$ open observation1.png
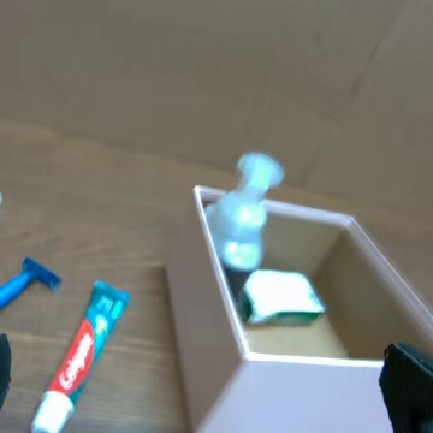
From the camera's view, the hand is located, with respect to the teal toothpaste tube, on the right.
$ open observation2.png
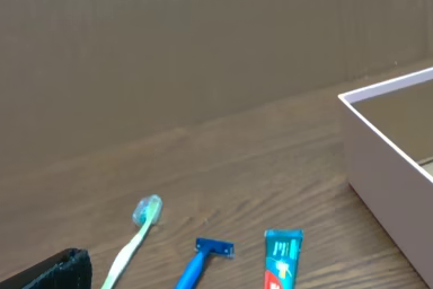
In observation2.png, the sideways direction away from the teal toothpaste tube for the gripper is left.
